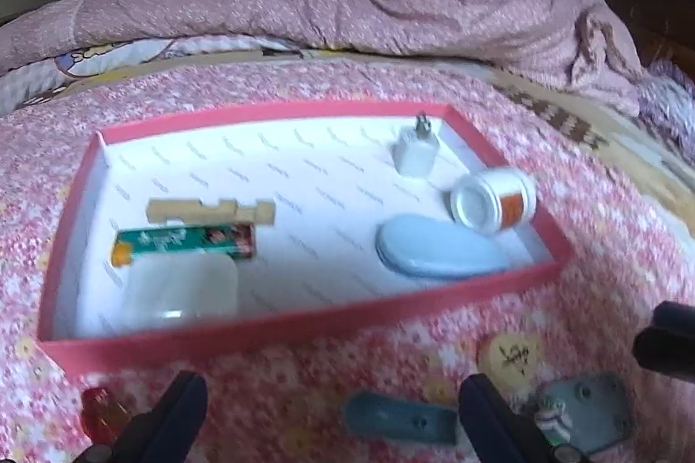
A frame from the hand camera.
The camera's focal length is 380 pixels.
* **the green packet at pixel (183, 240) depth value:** 18 centimetres.
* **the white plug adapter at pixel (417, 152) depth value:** 24 centimetres.
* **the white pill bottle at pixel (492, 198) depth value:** 20 centimetres.
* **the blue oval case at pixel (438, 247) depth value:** 20 centimetres.
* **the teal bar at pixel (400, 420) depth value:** 14 centimetres.
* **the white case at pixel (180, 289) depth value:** 16 centimetres.
